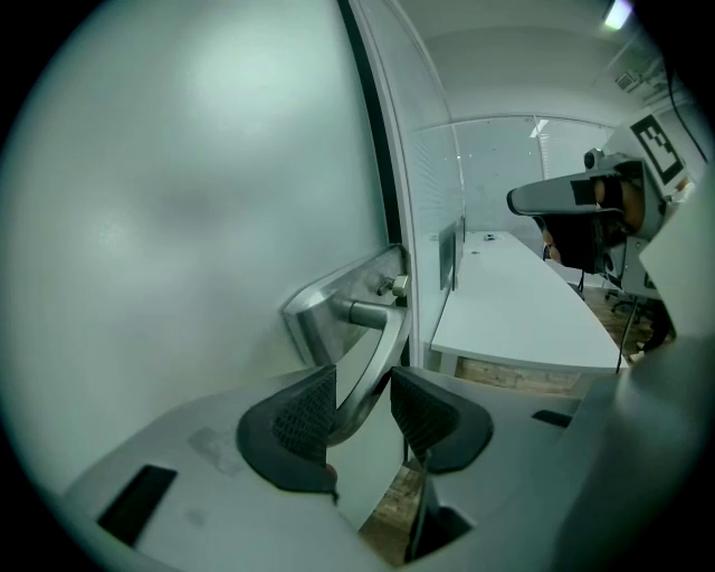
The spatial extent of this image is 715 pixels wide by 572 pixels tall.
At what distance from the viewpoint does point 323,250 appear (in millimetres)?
144

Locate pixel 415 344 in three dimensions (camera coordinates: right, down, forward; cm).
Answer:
(10.4, 11.3, 30.0)

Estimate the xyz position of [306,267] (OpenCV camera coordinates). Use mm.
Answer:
(-42, -14, 130)

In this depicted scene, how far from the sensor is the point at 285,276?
115 millimetres

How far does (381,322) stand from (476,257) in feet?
4.00

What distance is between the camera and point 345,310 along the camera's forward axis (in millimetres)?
133

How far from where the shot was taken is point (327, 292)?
135 mm

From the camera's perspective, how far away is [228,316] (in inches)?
3.31

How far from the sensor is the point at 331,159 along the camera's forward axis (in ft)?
0.45

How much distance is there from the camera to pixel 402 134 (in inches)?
7.67

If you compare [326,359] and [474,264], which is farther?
[474,264]

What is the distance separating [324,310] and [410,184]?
215 mm

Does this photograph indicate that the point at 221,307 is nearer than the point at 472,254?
Yes

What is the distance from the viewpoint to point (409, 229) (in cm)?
23.1

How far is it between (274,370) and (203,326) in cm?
6.1

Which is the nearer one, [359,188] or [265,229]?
[265,229]

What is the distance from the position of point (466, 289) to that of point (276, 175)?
0.77 metres

